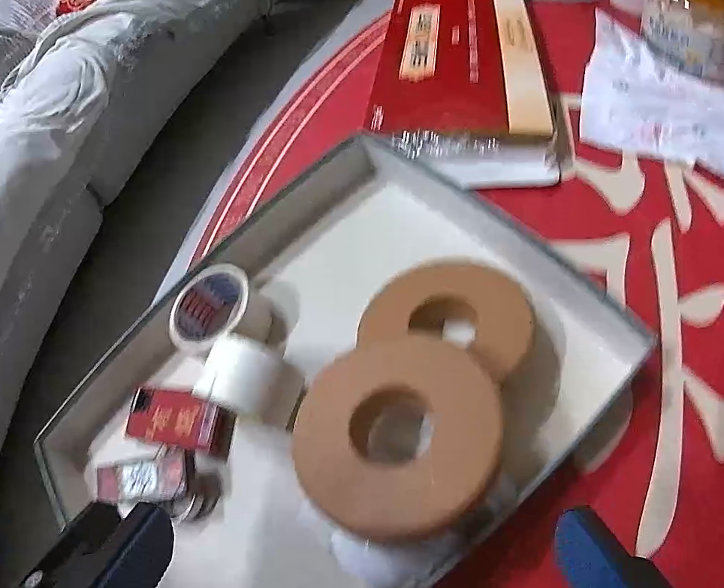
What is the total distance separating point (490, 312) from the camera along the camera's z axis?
7.97 inches

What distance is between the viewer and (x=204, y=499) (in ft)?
0.707

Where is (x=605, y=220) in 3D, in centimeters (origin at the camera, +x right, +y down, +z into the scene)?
(14.1, -4.8, 24.4)

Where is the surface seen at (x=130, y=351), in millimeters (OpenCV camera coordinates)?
(-139, 30, 253)

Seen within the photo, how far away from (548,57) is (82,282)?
42.07 inches

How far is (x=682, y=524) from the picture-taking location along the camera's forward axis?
0.154 metres

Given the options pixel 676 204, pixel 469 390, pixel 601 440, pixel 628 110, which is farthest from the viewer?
pixel 628 110

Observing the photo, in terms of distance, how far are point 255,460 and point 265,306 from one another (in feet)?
0.274

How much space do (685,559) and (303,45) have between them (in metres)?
1.496

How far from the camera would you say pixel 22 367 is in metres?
0.709

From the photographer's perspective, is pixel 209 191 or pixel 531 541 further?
pixel 209 191

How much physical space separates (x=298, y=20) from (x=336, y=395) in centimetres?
160.2

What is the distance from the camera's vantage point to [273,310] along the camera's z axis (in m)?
0.263

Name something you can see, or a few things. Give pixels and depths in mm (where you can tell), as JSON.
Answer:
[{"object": "gold-lidded jar", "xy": [696, 10]}, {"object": "long red box", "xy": [456, 55], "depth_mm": 322}]

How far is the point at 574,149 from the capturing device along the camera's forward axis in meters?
0.276

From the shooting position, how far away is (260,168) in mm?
341

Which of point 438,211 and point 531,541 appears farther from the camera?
point 438,211

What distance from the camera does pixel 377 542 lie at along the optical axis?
144 millimetres
